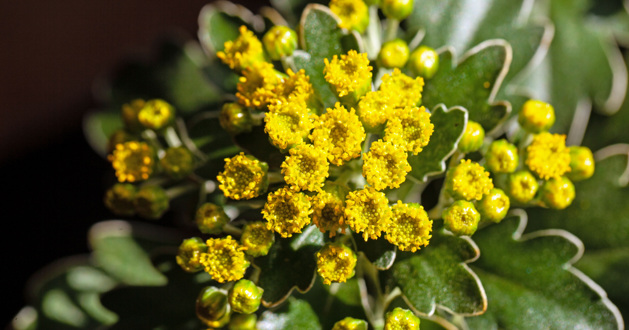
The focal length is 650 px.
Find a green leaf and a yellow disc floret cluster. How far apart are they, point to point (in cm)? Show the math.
Green leaf: pixel (440, 276), depth ≈ 7.7 cm
Yellow disc floret cluster: pixel (224, 260), depth ≈ 7.7 cm
Difference across the image ≈ 2.6 cm
Depth difference = 7.7 - 7.7 = 0.0 cm
Total distance = √(difference across the image² + depth difference²) = √(2.6² + 0.0²) = 2.6 cm
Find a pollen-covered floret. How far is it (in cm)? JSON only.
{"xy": [338, 134], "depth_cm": 7.4}
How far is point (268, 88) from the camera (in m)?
0.08
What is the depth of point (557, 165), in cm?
8.1
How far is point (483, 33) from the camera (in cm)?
9.9
